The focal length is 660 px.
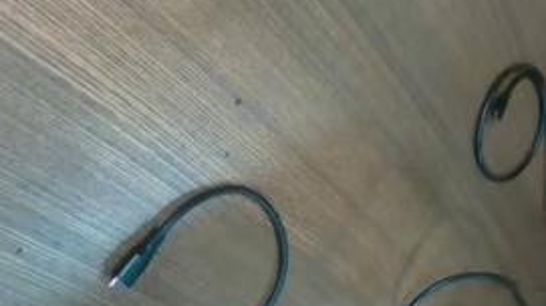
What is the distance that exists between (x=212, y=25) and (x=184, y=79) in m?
0.036

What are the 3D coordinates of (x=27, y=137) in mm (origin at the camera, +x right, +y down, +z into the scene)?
(-125, -8, 323)

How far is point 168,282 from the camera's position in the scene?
40.5 centimetres

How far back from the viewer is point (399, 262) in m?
0.578

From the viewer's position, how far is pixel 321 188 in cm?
48.7

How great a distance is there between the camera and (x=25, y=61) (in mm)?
315

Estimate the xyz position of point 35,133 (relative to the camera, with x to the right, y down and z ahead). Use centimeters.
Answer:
(-12.2, -1.0, 32.5)

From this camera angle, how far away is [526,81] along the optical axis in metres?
0.660

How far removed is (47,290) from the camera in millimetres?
346

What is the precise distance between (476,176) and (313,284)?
22.3 cm

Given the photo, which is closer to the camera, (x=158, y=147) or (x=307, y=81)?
(x=158, y=147)

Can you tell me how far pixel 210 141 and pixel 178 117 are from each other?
29 millimetres

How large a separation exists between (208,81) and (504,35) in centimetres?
33.2

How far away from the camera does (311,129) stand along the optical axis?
46.5cm

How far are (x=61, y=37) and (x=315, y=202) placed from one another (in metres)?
0.230

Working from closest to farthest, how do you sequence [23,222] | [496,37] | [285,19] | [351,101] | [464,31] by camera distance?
[23,222] → [285,19] → [351,101] → [464,31] → [496,37]

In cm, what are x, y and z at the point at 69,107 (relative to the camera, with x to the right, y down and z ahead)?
(-10.7, -2.4, 33.6)

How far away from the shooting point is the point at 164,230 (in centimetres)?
39.1

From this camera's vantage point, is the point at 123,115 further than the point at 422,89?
No

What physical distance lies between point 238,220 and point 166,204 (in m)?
0.062

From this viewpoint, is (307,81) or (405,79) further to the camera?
(405,79)

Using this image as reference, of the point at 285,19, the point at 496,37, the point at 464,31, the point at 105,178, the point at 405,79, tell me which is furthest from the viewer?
the point at 496,37

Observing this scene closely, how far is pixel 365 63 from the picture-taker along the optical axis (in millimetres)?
491
